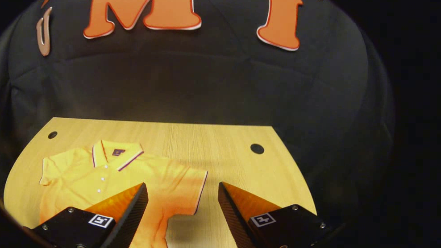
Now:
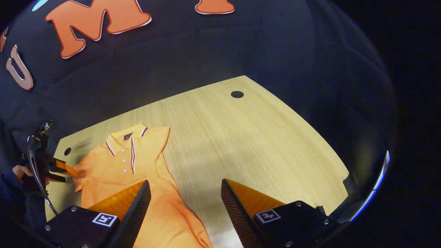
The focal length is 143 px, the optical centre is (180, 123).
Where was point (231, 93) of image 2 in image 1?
[251, 145]
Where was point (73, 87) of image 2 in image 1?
[84, 73]
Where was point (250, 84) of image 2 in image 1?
[275, 140]
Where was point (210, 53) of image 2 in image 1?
[249, 90]
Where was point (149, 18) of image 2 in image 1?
[198, 24]
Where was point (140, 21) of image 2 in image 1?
[186, 23]
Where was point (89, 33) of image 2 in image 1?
[122, 18]
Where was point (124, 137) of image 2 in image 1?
[114, 151]
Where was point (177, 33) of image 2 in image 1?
[224, 54]
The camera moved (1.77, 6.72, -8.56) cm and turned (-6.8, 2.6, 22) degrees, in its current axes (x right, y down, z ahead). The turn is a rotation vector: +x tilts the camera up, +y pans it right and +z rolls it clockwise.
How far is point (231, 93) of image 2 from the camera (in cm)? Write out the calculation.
Same point in image 1: (251, 145)
Lens distortion: too large to triangulate
Depth ~ 53.8 cm
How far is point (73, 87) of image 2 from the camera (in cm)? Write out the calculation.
Same point in image 1: (84, 73)
Lens distortion: too large to triangulate
Depth ~ 43.8 cm
